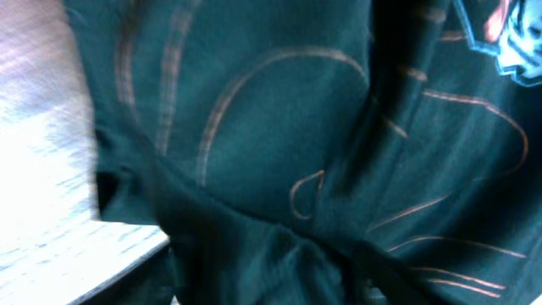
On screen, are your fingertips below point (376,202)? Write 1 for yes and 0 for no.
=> 1.
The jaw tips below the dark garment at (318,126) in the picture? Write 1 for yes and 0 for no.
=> 1.
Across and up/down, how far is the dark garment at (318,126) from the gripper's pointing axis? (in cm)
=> Right: 2.3 centimetres, up: 2.9 centimetres.
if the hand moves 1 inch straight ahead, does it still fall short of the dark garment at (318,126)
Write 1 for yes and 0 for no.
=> 1
